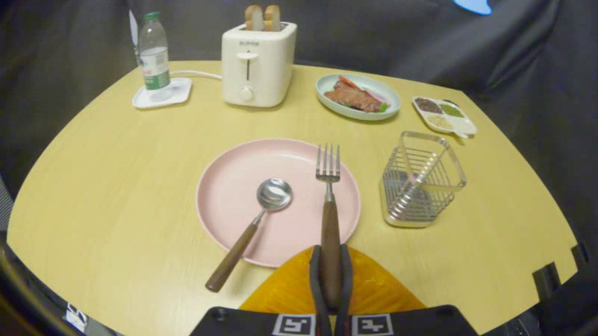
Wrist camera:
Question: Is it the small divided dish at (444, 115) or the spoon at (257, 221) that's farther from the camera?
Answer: small divided dish

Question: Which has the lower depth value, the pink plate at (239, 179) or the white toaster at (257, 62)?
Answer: pink plate

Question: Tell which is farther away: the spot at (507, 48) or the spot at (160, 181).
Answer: spot at (507, 48)

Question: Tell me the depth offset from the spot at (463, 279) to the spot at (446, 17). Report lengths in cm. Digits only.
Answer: 32.2

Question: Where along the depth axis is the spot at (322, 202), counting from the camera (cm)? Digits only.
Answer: 32.5

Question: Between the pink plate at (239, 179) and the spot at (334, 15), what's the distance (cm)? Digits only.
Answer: 67.0

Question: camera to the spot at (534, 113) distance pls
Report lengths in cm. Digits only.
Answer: 62.0

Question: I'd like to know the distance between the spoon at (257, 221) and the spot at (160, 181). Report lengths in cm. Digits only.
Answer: 18.0

